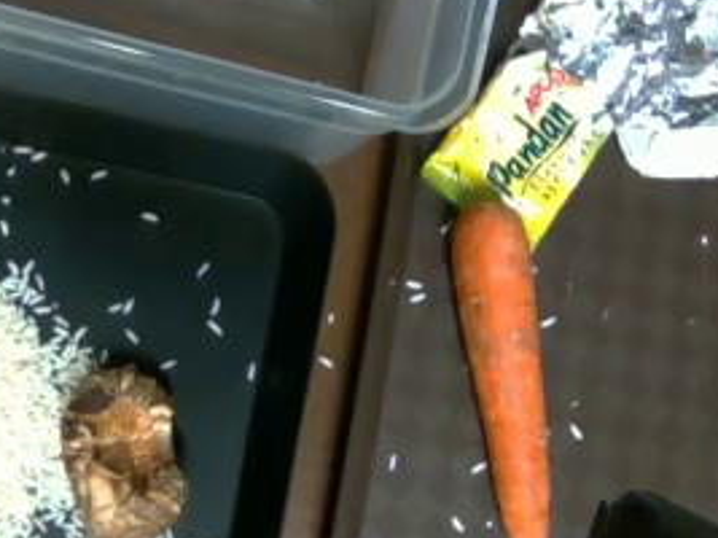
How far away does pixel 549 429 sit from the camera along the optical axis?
1.196 ft

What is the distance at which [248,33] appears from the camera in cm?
35.0

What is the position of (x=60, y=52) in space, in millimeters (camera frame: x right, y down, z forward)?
(-87, -63, 242)

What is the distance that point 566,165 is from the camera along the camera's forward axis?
36.9cm

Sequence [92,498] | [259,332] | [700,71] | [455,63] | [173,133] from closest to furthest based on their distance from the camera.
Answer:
[455,63] → [92,498] → [173,133] → [259,332] → [700,71]

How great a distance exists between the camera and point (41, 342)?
311 mm

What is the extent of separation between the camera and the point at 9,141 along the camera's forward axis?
31.4 centimetres

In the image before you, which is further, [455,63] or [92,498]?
[92,498]

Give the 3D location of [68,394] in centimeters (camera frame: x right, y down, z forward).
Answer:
(-10.7, 4.7, 31.2)

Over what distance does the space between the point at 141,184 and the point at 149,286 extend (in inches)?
1.57

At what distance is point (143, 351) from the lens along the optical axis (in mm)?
322

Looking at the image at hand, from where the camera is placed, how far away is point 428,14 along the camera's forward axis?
11.89 inches

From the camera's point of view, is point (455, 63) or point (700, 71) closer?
point (455, 63)

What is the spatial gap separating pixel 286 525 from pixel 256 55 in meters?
0.184

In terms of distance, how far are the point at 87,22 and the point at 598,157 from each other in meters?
0.216

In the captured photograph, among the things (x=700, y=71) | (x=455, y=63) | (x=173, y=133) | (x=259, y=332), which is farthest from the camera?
(x=700, y=71)

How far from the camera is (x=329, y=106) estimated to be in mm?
254

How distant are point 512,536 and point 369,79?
18.1 cm

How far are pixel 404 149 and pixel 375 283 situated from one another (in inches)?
2.18

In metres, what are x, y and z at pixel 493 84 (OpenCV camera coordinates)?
(0.051, -0.073, 0.357)

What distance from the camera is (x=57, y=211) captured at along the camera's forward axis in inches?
12.53

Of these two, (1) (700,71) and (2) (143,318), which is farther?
(1) (700,71)

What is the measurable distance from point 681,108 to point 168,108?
0.666 feet
